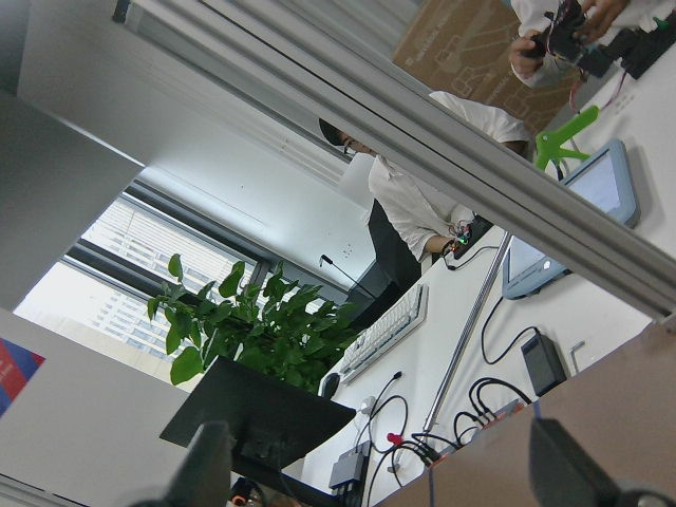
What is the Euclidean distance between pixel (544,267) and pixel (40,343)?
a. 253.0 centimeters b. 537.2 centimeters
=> a. 253.0 centimeters
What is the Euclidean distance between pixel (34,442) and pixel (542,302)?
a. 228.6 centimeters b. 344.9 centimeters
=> a. 228.6 centimeters
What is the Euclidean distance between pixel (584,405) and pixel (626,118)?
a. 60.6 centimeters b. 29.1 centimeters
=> a. 60.6 centimeters
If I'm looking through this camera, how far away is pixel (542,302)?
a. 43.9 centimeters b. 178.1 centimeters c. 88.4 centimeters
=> c. 88.4 centimeters
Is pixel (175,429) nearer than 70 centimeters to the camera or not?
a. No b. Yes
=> a. No
